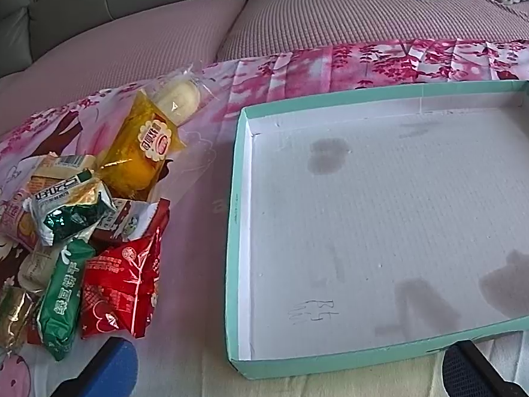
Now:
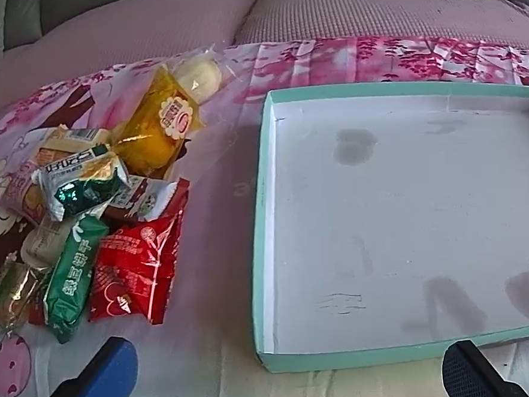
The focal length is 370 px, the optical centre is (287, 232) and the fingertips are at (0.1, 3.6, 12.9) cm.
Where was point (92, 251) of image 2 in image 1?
[80, 272]
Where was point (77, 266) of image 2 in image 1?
[67, 287]
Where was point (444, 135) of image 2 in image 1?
[418, 137]
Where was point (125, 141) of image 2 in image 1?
[107, 166]
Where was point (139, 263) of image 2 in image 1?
[121, 281]
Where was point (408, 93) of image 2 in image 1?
[382, 99]
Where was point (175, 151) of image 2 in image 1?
[156, 172]
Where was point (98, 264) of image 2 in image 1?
[85, 284]
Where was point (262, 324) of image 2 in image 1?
[236, 334]
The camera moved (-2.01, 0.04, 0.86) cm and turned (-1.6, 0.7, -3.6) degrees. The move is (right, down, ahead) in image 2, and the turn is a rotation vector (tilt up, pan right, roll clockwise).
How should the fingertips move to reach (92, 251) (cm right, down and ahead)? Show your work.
Match in image 1: (80, 272)
Lens distortion: too large to triangulate
Estimated depth ≈ 21.3 cm
Right of the camera ≈ -12.5 cm
Down from the camera ≈ 1.2 cm
Offset = (right, down, depth) − fingertips = (-12.5, 1.2, 21.3) − (0.1, 3.6, 12.9) = (-12.6, -2.4, 8.4) cm
Between the fingers? no
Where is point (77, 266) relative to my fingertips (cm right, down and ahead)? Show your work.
Match in image 1: (67, 287)
Lens distortion: too large to triangulate
Estimated depth ≈ 20.3 cm
Right of the camera ≈ -13.1 cm
Down from the camera ≈ 2.1 cm
Offset = (right, down, depth) − fingertips = (-13.1, 2.1, 20.3) − (0.1, 3.6, 12.9) = (-13.2, -1.5, 7.4) cm
Between the fingers? no
